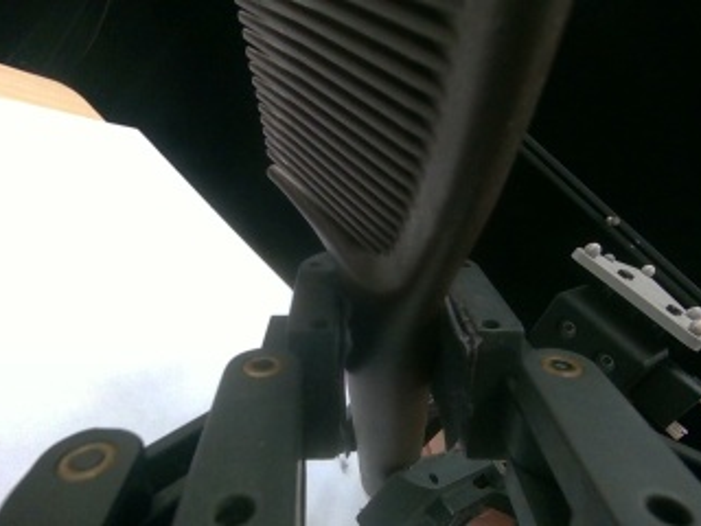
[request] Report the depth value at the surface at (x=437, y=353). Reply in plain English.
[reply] The camera depth at the surface at (x=437, y=353) is 0.090 meters.
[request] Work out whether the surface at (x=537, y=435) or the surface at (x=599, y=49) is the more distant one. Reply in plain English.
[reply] Of the surface at (x=537, y=435) and the surface at (x=599, y=49), the one farther from the camera is the surface at (x=599, y=49).
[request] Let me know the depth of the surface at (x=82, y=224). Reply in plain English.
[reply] The range from the camera to the surface at (x=82, y=224) is 0.325 meters.
